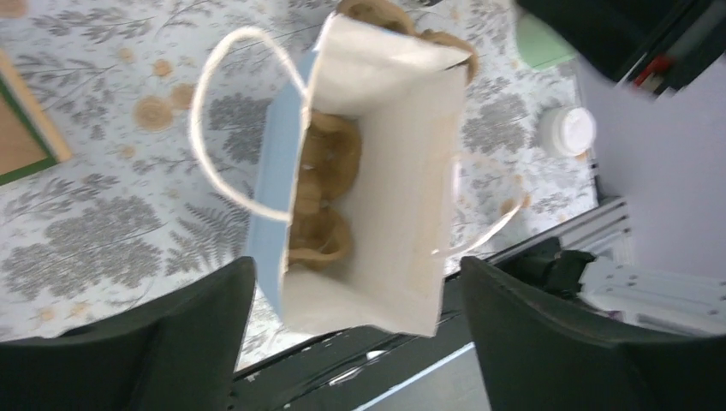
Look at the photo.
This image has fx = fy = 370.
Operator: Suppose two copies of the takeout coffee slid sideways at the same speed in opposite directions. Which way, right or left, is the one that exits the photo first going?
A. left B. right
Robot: B.
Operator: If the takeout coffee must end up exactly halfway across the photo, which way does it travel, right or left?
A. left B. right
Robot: A.
